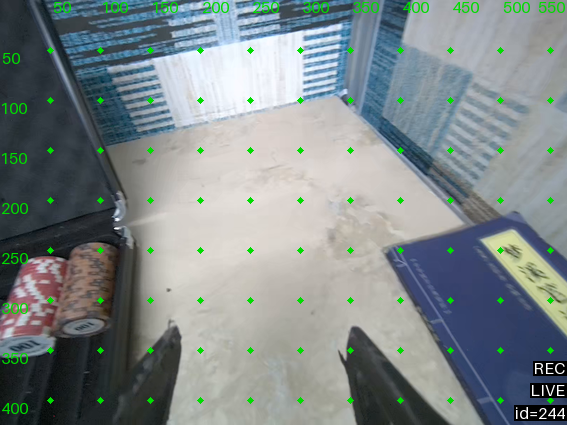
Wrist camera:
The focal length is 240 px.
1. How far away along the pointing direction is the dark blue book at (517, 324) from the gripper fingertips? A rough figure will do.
73 mm
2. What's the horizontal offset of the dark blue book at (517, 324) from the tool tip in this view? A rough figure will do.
right 204 mm
